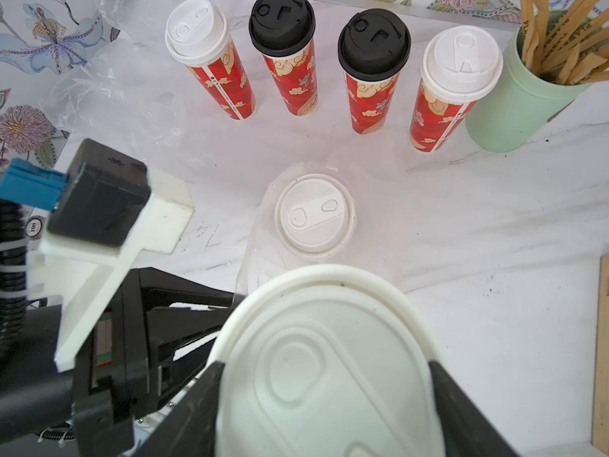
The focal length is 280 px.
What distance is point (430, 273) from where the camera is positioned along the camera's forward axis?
429mm

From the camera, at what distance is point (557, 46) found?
0.31 metres

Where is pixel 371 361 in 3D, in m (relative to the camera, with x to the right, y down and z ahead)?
(0.022, 0.039, 0.089)

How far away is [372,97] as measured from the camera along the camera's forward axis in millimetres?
373

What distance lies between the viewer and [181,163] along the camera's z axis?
0.55 m

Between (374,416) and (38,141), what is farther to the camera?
(38,141)

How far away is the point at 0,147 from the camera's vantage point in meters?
0.57

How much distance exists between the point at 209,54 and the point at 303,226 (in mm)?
260

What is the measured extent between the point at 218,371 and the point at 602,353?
52.7 cm

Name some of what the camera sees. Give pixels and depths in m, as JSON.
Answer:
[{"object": "beige cup", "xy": [321, 336], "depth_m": 0.092}]

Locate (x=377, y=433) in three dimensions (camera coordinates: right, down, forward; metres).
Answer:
(0.022, 0.056, 0.083)

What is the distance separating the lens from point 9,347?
0.14 meters

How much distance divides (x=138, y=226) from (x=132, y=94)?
2.004 feet

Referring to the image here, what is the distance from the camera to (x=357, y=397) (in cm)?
8.6

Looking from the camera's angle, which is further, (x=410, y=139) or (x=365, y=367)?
(x=410, y=139)

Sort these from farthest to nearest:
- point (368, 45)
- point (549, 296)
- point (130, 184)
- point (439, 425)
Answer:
point (549, 296), point (368, 45), point (130, 184), point (439, 425)

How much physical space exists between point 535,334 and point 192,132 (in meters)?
0.66

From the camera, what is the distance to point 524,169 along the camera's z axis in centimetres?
43.3
